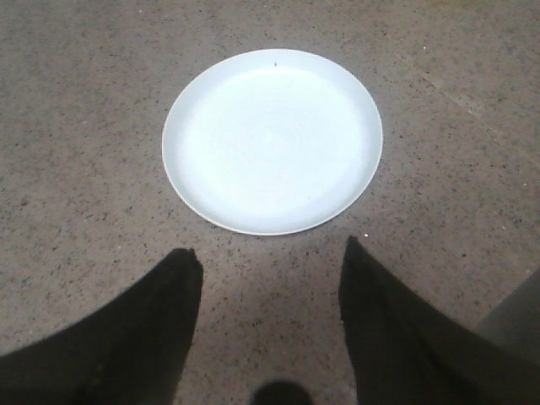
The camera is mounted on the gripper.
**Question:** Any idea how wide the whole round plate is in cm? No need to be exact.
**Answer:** 18

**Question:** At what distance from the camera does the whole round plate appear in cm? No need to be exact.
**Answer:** 36

